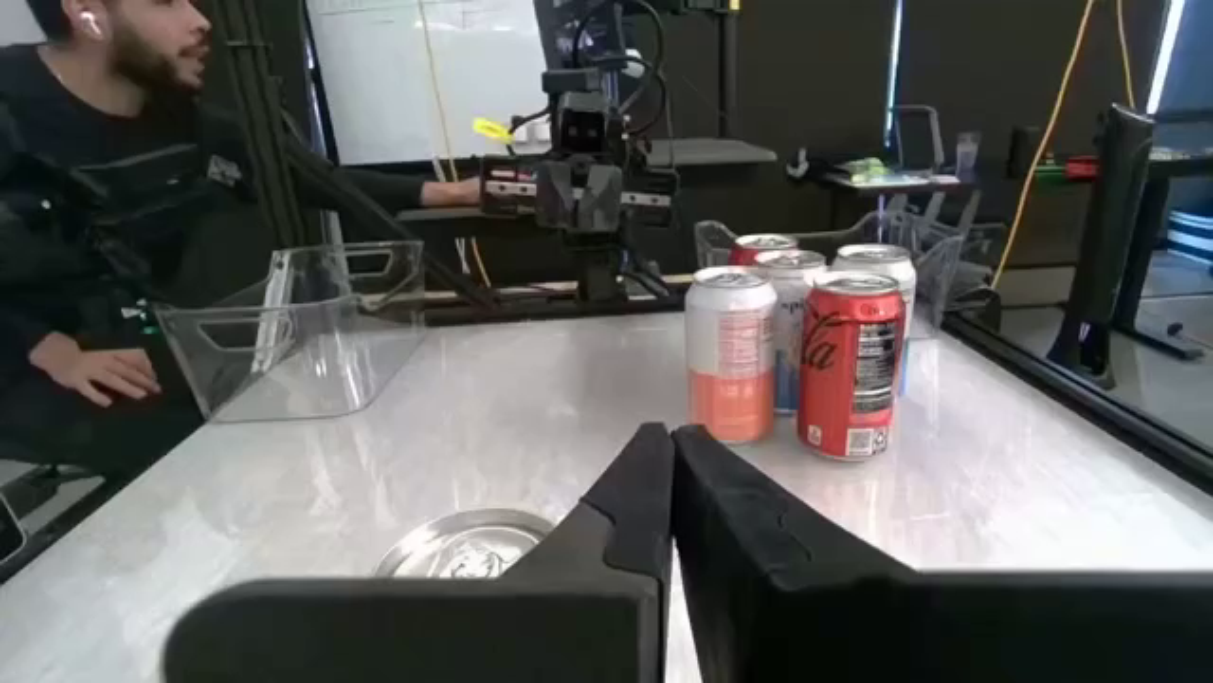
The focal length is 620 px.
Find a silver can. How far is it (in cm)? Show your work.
Pixel: (793, 266)
Endpoints: (791, 251), (791, 412)
Size in the image = 412 - 251 = 161 px
Actual size ~ 12.5 cm
Distance from the camera = focal length * actual size / size in the image = 620 * 12.5 / 161 = 48.1 cm
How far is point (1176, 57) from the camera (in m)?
2.862
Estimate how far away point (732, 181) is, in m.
1.294
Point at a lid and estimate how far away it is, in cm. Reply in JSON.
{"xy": [469, 543], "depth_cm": 36.2}
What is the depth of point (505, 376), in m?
0.595
